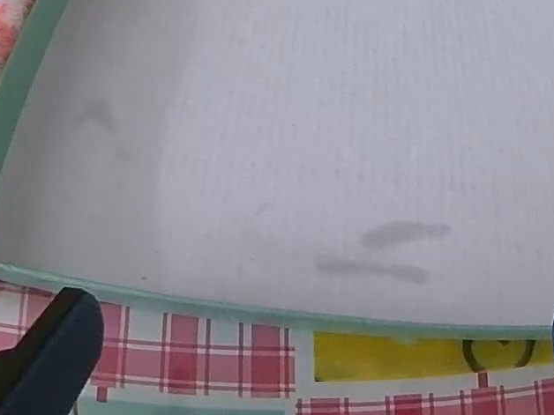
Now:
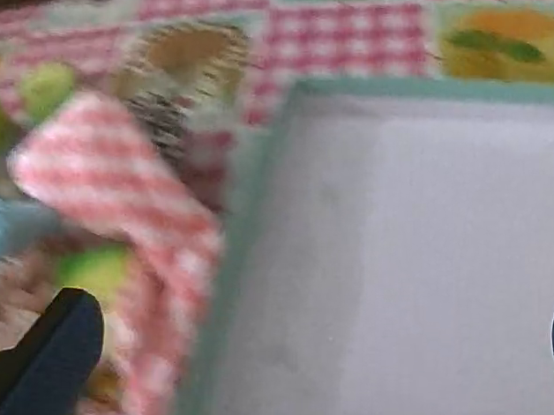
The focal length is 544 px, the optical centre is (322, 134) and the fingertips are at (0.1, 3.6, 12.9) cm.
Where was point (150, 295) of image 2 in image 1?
out of view
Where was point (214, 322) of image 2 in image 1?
[21, 61]
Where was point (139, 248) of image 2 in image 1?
out of view
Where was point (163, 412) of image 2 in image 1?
out of view
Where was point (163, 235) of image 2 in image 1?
out of view
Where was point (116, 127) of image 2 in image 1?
out of view
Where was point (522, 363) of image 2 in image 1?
[394, 133]
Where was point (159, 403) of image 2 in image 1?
out of view
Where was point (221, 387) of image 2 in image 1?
[19, 141]
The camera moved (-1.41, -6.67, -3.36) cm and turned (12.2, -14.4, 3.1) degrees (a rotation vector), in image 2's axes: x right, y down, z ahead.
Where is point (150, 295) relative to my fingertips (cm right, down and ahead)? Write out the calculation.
Match in image 1: out of view, so can't triangulate
Estimated depth ≈ 23.9 cm
Right of the camera ≈ -8.1 cm
Down from the camera ≈ 7.6 cm
Offset = (right, down, depth) - fingertips = (-8.1, 7.6, 23.9) - (0.1, 3.6, 12.9) = (-8.2, 4.0, 11.0) cm
Between the fingers? no
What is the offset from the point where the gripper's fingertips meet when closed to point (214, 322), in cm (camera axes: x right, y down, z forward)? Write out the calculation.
Match in image 1: (21, 61)
Lens distortion: too large to triangulate
Estimated depth ≈ 23.3 cm
Right of the camera ≈ -4.9 cm
Down from the camera ≈ 8.5 cm
Offset = (right, down, depth) - fingertips = (-4.9, 8.5, 23.3) - (0.1, 3.6, 12.9) = (-5.0, 4.9, 10.4) cm
Between the fingers? no
